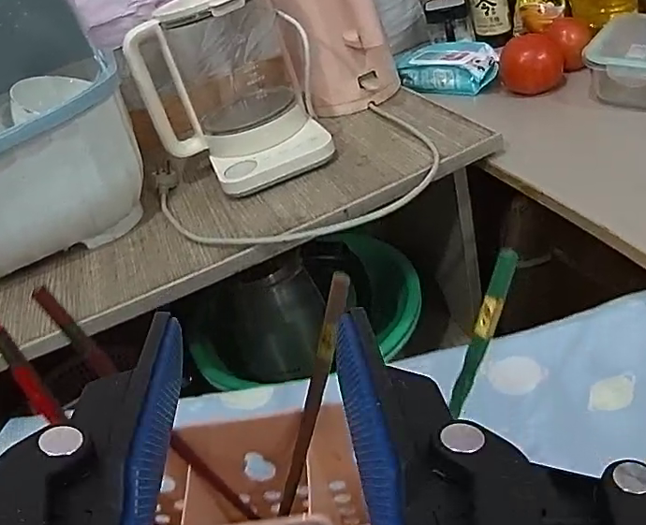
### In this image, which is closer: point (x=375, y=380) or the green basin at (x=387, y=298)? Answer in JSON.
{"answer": "point (x=375, y=380)"}

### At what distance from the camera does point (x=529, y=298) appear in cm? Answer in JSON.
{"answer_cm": 86.9}

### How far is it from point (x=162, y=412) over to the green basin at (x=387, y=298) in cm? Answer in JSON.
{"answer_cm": 76.5}

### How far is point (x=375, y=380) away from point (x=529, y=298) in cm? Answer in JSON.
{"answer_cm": 83.1}

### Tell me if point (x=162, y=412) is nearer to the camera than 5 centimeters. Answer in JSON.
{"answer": false}

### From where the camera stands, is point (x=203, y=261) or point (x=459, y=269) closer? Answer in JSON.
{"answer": "point (x=203, y=261)"}

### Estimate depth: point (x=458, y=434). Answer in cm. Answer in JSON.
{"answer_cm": 8.3}

